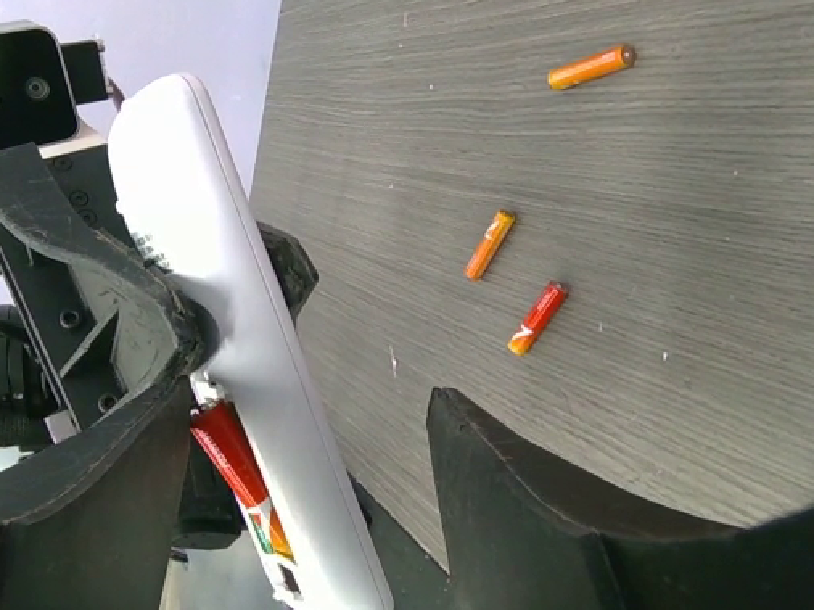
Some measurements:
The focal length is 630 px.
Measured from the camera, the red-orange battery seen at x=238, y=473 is 0.15 metres away.
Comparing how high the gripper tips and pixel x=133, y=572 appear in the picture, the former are higher.
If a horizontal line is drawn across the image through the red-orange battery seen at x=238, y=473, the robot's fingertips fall above it.
